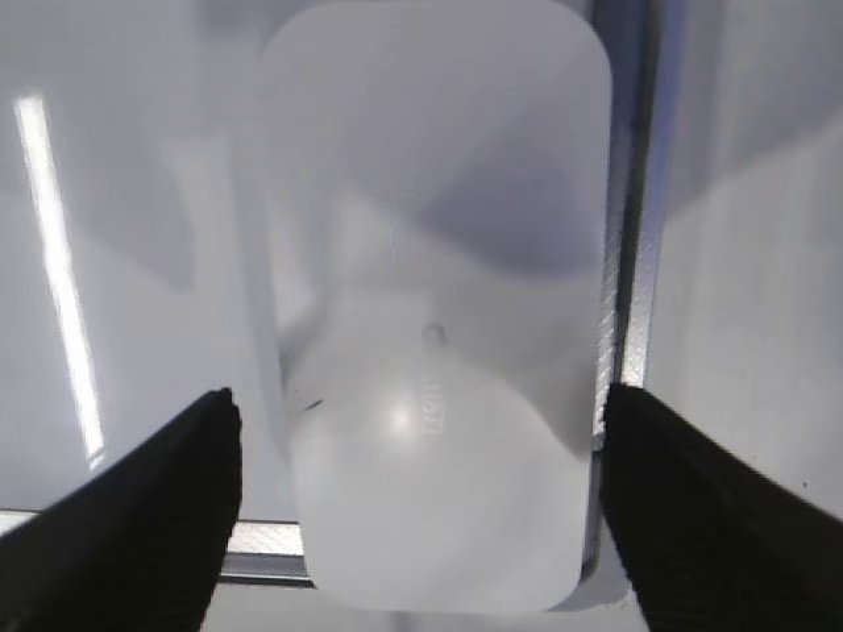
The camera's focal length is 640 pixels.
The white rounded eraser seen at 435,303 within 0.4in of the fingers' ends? No
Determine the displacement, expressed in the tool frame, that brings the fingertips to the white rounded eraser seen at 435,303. 0.1in right / 0.8in up / 0.4in forward
